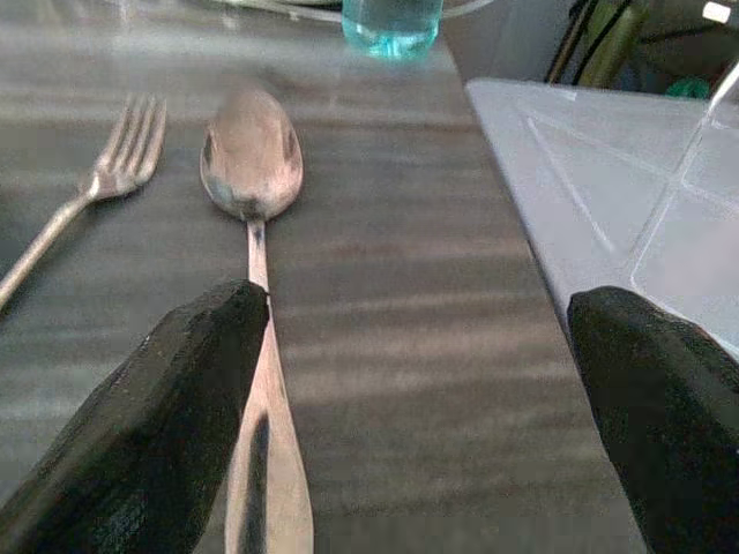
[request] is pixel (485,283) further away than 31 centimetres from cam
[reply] nope
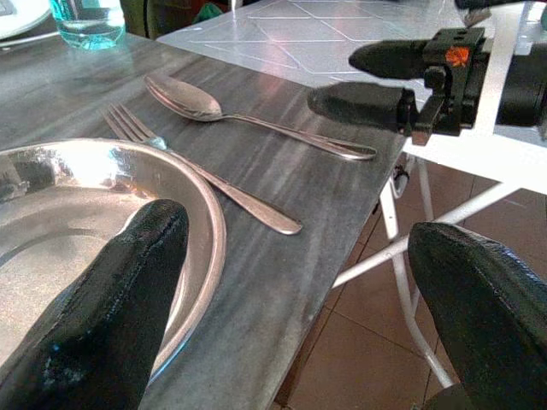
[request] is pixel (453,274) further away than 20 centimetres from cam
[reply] nope
